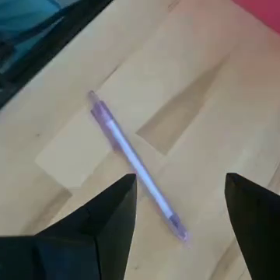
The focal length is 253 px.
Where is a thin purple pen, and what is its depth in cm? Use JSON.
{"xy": [136, 167], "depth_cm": 20.5}
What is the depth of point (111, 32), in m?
0.24
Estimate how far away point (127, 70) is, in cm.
22.9
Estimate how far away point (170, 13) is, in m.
0.25
